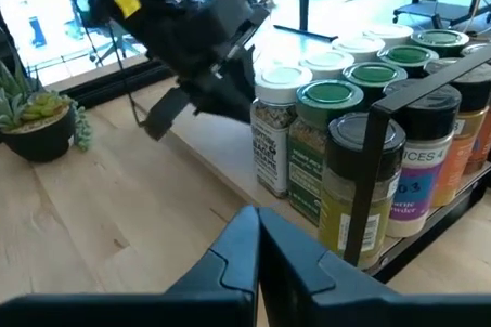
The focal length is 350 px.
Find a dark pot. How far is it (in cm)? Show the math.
Position in the image: (40, 144)
Edge pixels: (15, 151), (74, 128)
Apparent size = √((74 - 15)² + (151 - 128)²) = 63 px
True size ≈ 8.1 cm
Depth = focal length · true size / apparent size = 350 · 8.1 / 63 = 45.0 cm
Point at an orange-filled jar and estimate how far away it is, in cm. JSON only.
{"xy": [474, 83], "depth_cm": 22.7}
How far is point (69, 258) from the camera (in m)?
0.346
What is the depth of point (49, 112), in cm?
46.3
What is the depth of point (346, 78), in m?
0.259
